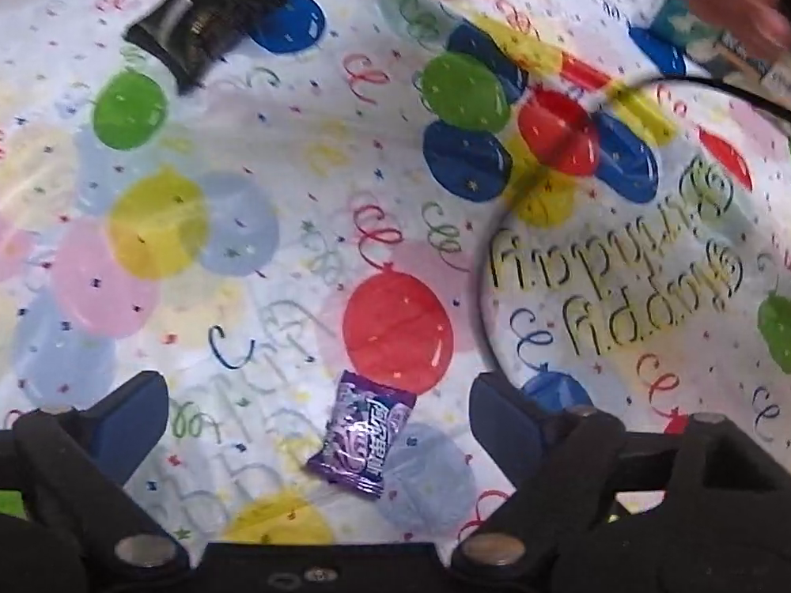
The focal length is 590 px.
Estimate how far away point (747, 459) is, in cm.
7.4
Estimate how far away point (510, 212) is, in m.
0.255
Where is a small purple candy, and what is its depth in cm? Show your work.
Pixel: (372, 413)
Edge pixels: (328, 421), (390, 445)
Size in the image = sqrt((390 - 328)**2 + (445 - 421)**2) = 66 px
Actual size ~ 2.5 cm
Distance = focal length * actual size / size in the image = 590 * 2.5 / 66 = 22.3 cm
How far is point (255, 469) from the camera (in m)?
0.200
